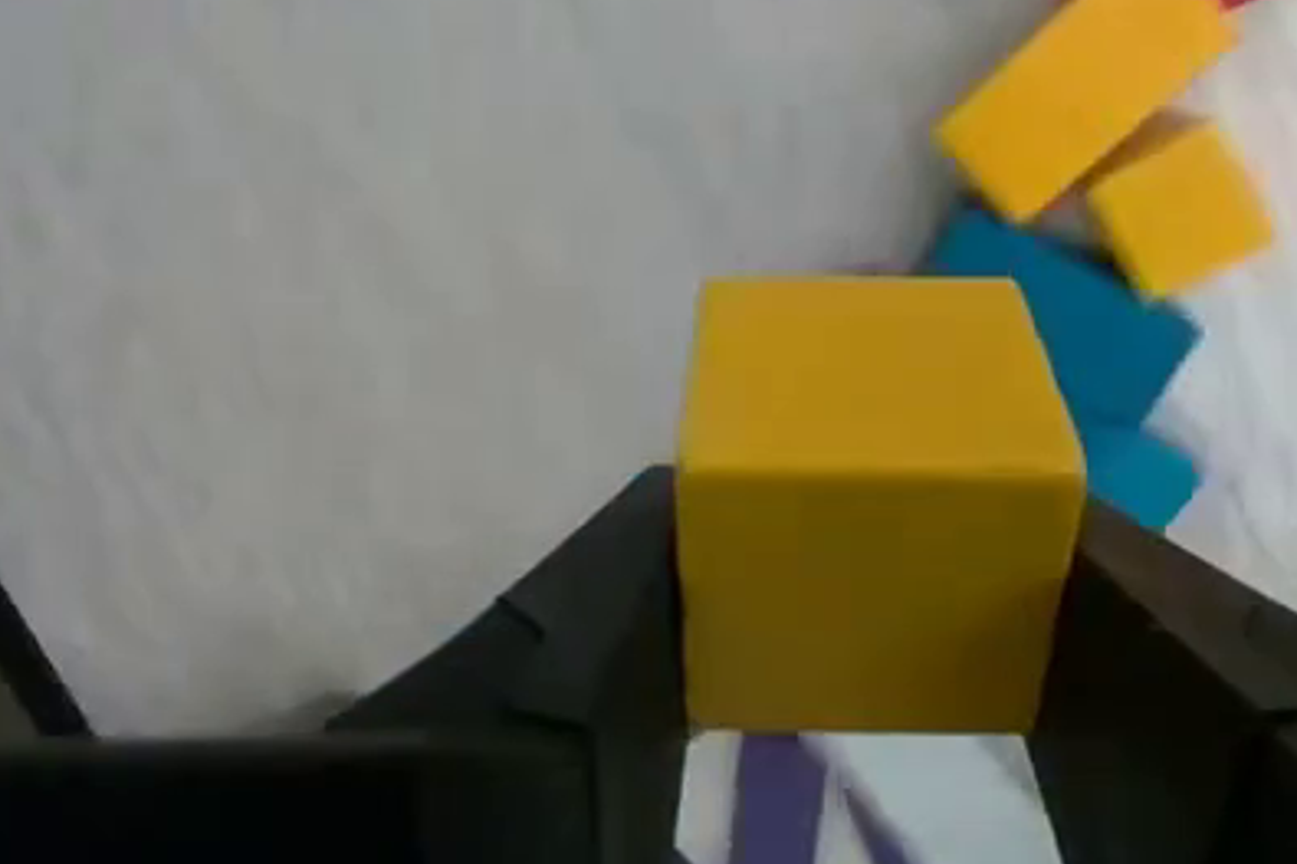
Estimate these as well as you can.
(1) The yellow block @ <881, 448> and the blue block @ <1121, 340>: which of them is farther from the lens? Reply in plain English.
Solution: Of the pair the yellow block @ <881, 448> and the blue block @ <1121, 340>, the one farther out is the blue block.
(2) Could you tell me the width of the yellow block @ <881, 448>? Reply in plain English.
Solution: The real-world width of the yellow block @ <881, 448> is close to 3.0 cm.
